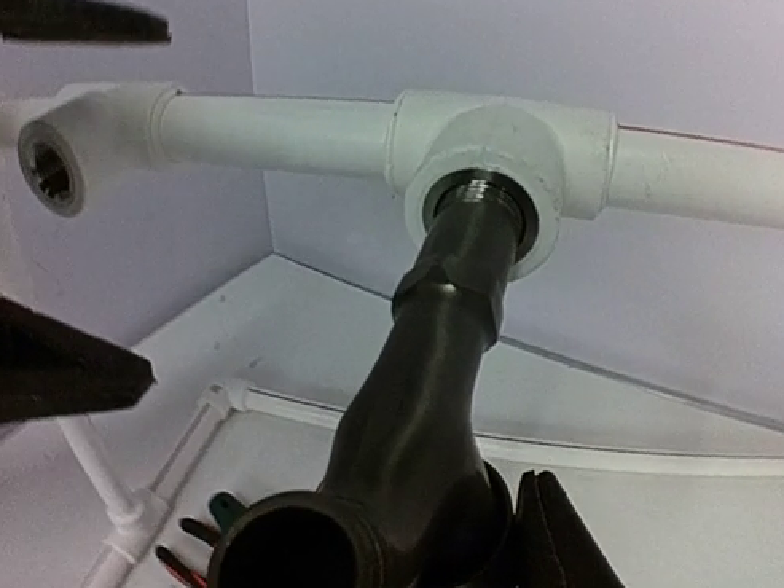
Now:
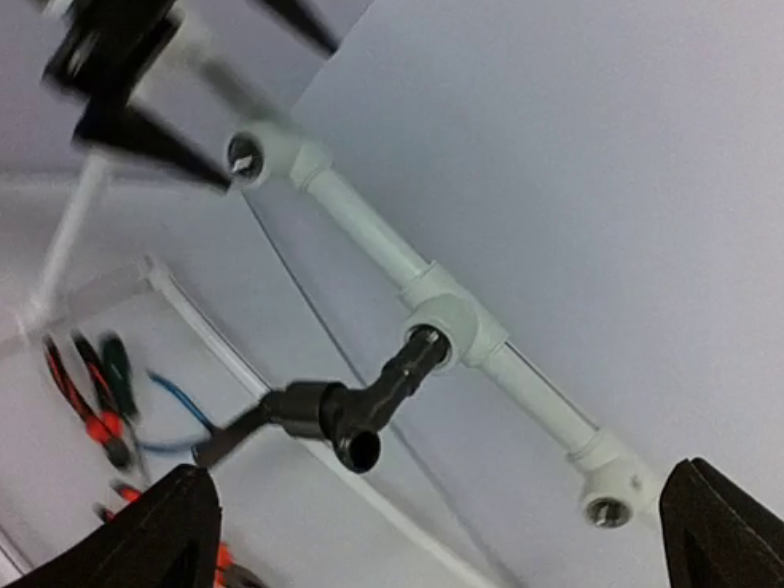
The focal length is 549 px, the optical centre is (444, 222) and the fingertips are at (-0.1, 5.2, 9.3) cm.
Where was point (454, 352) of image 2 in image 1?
[541, 203]
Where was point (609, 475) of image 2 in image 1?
out of view
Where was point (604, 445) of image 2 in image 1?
out of view
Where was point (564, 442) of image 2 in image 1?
out of view
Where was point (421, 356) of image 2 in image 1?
[467, 240]
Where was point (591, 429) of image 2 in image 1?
out of view
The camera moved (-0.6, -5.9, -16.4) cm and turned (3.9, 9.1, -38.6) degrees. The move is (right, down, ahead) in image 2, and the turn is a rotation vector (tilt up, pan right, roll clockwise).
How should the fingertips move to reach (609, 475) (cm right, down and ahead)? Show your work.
In image 1: out of view, so can't triangulate
Estimated depth: about 29.5 cm
Right of the camera: about 9.9 cm
Down from the camera: about 15.2 cm
Offset = (right, down, depth) - fingertips = (9.9, 15.2, 29.5) - (-0.1, 5.2, 9.3) = (10.0, 10.0, 20.2) cm
Would the fingertips close on that exact spot? no
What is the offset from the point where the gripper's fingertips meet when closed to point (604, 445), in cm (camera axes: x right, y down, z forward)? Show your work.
In image 1: out of view, so can't triangulate
Estimated depth: about 30.9 cm
Right of the camera: about 9.9 cm
Down from the camera: about 13.7 cm
Offset = (right, down, depth) - fingertips = (9.9, 13.7, 30.9) - (-0.1, 5.2, 9.3) = (10.0, 8.5, 21.6) cm
Would the fingertips close on that exact spot? no
